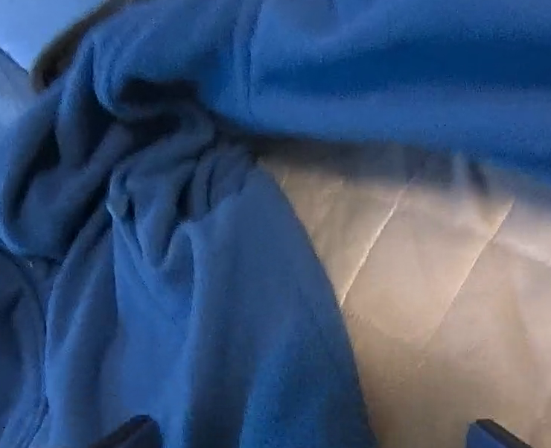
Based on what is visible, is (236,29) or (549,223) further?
(236,29)

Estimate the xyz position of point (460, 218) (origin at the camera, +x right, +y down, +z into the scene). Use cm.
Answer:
(6.8, -0.3, 19.9)

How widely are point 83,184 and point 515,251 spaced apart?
0.201 metres

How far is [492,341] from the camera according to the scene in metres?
0.169

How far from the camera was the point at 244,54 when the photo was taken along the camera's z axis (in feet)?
0.732

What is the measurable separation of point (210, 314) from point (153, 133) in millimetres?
110

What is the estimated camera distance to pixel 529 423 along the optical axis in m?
0.148

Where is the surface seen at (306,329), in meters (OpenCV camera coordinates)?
(0.011, 0.036, 0.189)

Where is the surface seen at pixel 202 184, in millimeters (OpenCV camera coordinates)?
(-33, -18, 251)

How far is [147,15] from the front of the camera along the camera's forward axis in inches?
9.36

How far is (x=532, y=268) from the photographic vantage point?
17.1cm

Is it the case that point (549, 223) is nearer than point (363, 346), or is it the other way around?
point (549, 223)

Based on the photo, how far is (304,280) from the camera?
0.206 m

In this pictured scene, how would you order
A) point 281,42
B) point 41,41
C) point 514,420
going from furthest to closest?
point 41,41 > point 281,42 > point 514,420

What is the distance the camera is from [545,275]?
0.166 m

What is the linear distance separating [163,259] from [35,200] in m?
0.087

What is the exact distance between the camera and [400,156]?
0.231 metres

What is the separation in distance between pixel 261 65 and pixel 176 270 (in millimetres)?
90

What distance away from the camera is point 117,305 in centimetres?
25.0

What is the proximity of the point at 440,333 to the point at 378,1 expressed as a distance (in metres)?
0.116

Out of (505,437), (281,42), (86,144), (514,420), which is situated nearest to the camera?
(505,437)

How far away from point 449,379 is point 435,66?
0.339ft

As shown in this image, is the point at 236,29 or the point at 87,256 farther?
the point at 87,256
